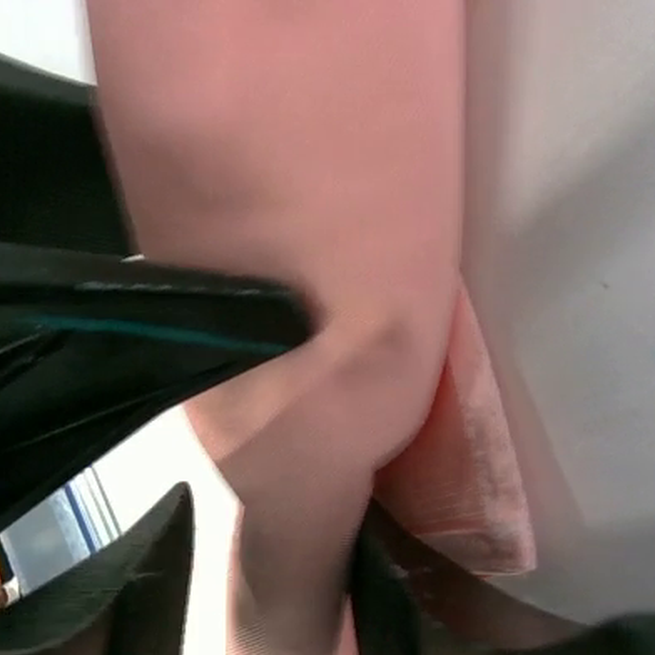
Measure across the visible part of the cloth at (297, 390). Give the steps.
Physical size: about 5.3 cm
Endpoints: (188, 404), (488, 366)
Size in the image = sqrt((488 - 188)^2 + (404 - 366)^2) = 302 px
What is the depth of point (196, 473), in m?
0.233
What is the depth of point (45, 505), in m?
0.478
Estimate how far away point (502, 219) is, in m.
0.098
